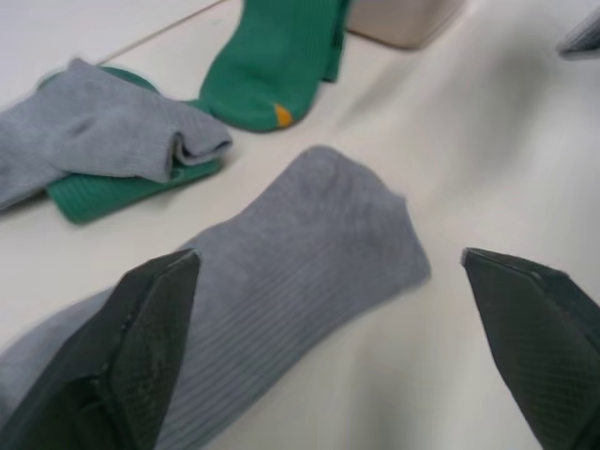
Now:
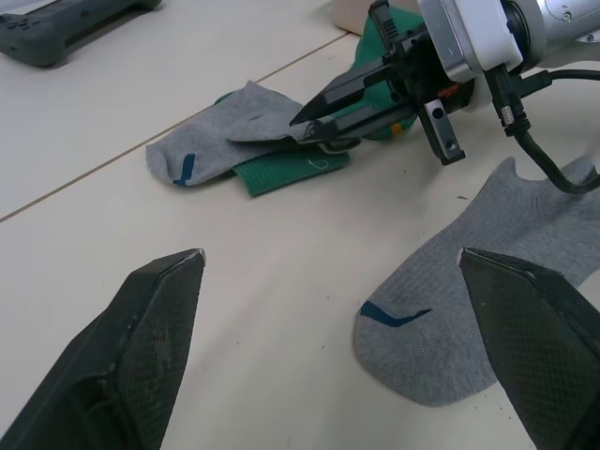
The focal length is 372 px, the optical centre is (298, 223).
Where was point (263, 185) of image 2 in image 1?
[89, 208]
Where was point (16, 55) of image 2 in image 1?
out of view
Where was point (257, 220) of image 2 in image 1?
[78, 262]
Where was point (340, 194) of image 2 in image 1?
[200, 214]
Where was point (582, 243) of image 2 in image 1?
hidden
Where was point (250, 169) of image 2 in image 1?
[68, 188]
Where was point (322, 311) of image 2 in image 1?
hidden
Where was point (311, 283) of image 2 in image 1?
hidden
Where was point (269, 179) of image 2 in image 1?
[95, 201]
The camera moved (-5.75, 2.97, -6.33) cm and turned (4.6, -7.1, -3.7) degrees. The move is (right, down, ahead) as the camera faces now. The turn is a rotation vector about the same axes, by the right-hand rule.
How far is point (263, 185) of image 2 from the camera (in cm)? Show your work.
In image 1: (89, 208)
Lens distortion: small
Corrected for the turn = (89, 208) rotated by (-4.6, 7.1, 3.7) degrees = (147, 227)
Parallax in x = 147 - 263 = -116 px
Pixels from centre = 147 - 298 = -151 px
Depth = (focal length * move right - pixels from centre * move ahead) / parallax = (372 * (-5.75) - (-151) * (-6.33)) / (-116) = (-2139 - 955.83) / (-116) = -3094.83 / (-116) = 26.7 cm
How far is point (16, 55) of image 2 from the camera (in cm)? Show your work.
In image 1: out of view, so can't triangulate
Depth: about 40.3 cm
